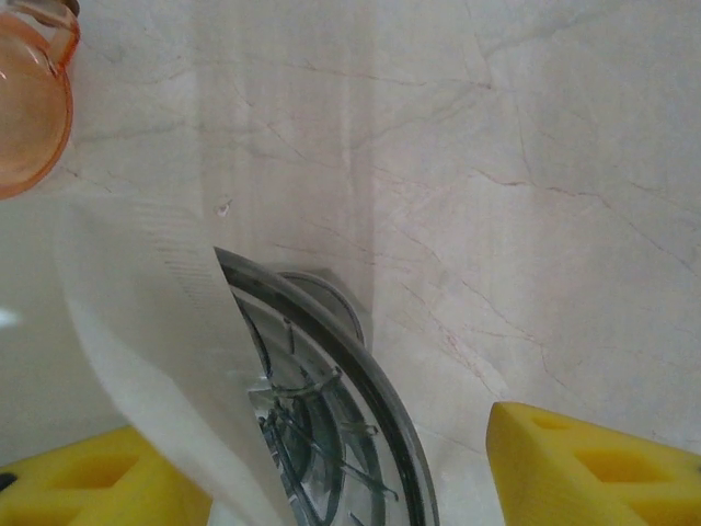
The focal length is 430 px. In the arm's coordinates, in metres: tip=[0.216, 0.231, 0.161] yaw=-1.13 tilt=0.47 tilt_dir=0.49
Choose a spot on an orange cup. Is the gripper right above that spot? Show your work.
Orange cup: at (27, 100)
Spot straight below the gripper: (357, 329)
Gap right in the image ≈ -0.178 m
Gap up in the image ≈ 0.128 m
Image right, in the arm's axes = (cos(yaw), sin(yaw)) = (cos(-1.13), sin(-1.13)) = (0.427, -0.904)
Image up, in the arm's axes = (-sin(yaw), cos(yaw)) = (0.904, 0.427)
Move = gap right × image right + gap up × image up = -0.178 × (0.427, -0.904) + 0.128 × (0.904, 0.427) = (0.040, 0.216) m
Target = tip + move = (0.216, 0.231) + (0.040, 0.216) = (0.256, 0.447) m
Length of the move = √(0.040² + 0.216²) = 0.220 m
Lined up (within 0.02 m)? 0.220 ≥ 0.02, so no
